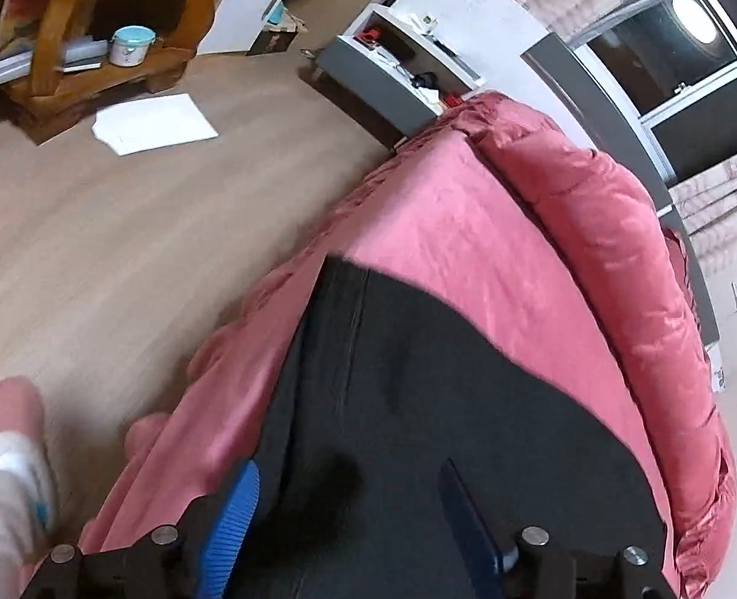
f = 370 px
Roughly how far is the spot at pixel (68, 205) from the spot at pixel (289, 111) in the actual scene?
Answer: 82.1 centimetres
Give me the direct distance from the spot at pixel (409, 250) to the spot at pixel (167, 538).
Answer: 27.4 centimetres
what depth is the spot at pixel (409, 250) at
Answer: 30.5 centimetres
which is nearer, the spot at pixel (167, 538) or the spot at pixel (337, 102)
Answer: The spot at pixel (167, 538)
